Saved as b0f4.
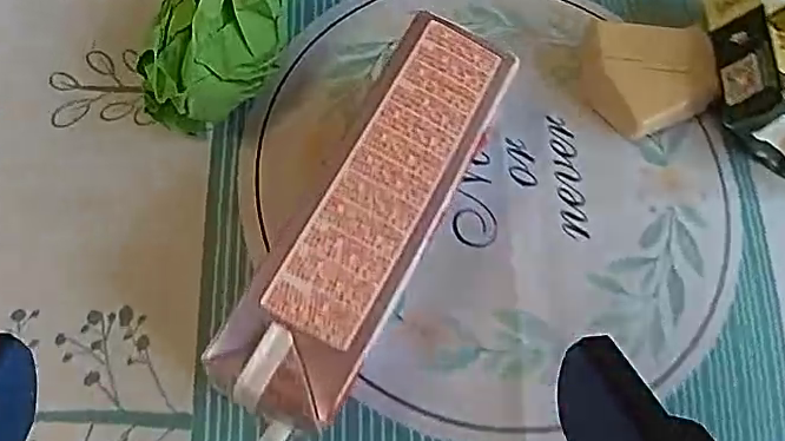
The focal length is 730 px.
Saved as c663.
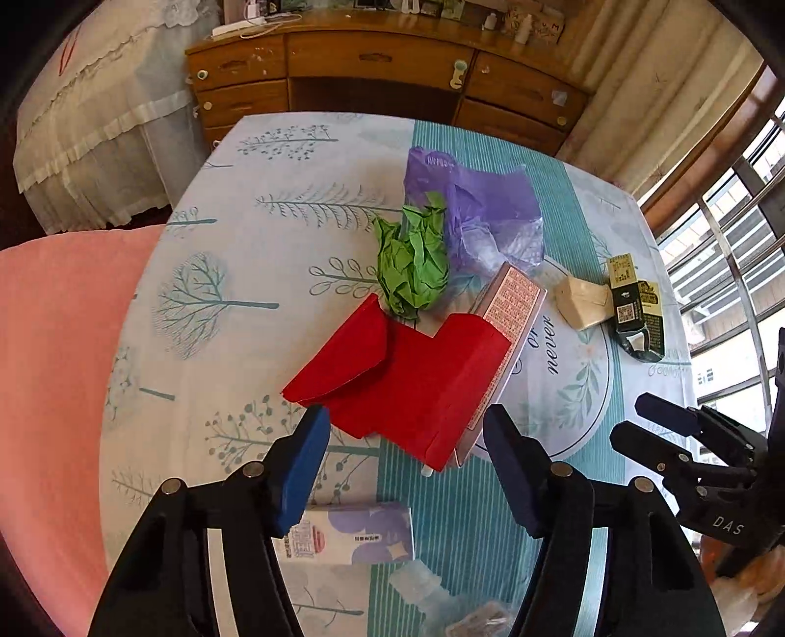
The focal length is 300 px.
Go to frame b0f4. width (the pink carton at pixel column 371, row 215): 36 mm
